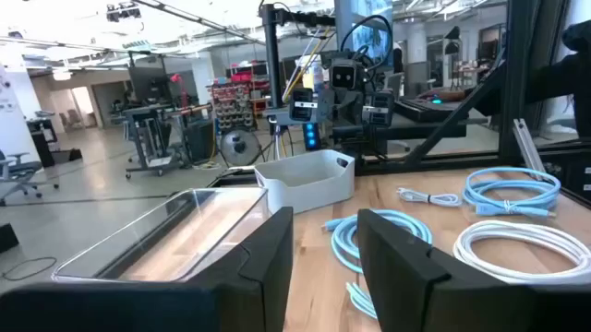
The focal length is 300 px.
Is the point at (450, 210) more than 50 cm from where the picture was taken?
nope
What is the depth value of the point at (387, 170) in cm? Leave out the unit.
55.2
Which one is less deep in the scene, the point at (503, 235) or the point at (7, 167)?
point at (503, 235)
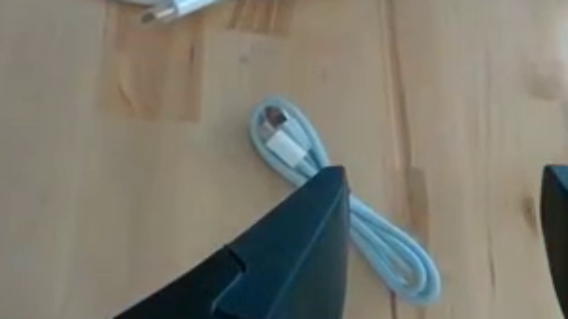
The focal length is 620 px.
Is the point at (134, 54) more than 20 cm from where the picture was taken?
yep
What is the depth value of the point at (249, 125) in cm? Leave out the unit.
29.3
